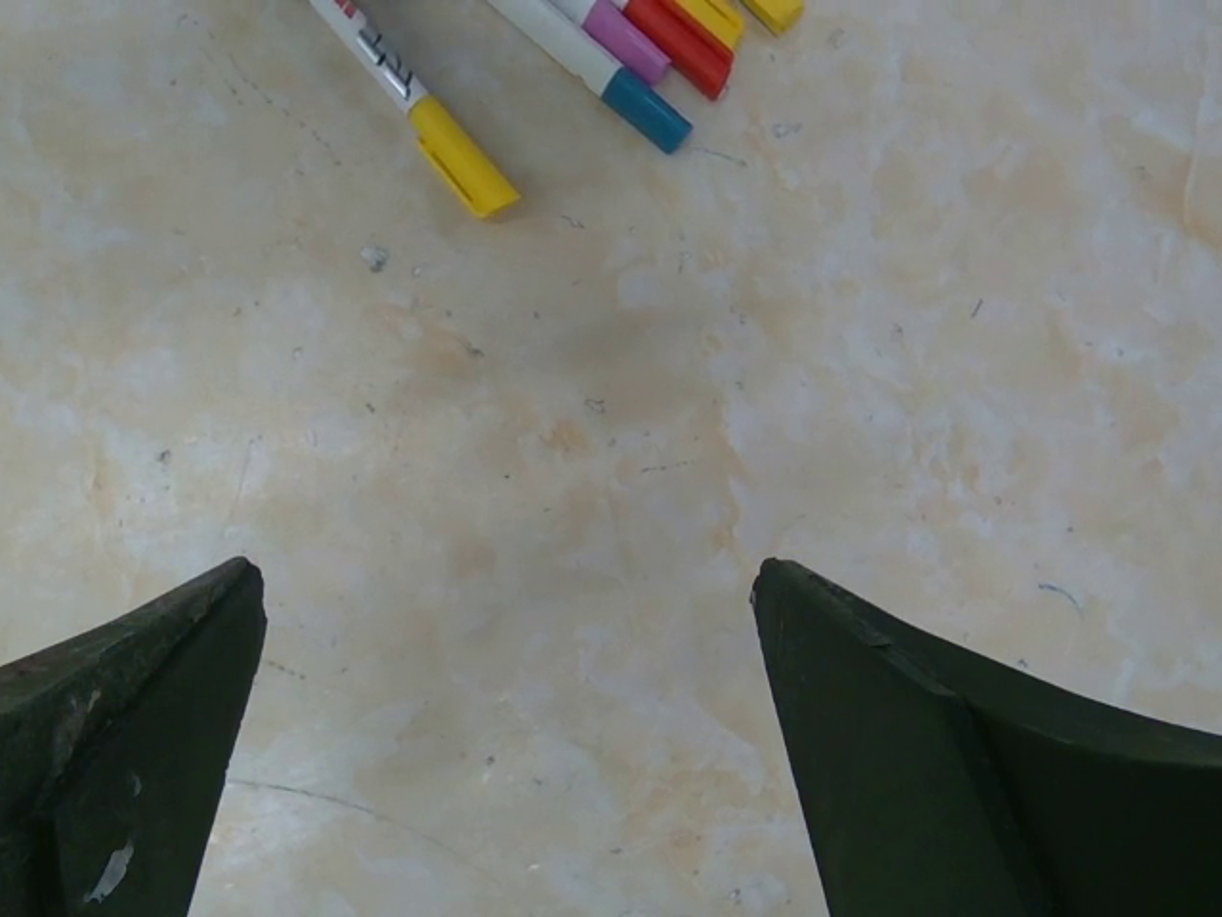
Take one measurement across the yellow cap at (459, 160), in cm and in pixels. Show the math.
Real span ≈ 4.0 cm
Opposite edges: (415, 108), (501, 210)
Apparent span = √((501 - 415)² + (210 - 108)²) = 133 px
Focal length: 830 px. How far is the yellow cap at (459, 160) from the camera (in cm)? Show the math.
Depth = focal length · real span / apparent span = 830 · 4.0 / 133 = 25.0 cm
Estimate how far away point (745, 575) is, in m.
0.27
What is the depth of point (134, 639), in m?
0.10
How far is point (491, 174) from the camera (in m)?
0.25
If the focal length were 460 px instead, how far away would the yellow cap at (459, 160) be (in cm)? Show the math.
Depth = focal length · real span / apparent span = 460 · 4.0 / 133 = 13.8 cm
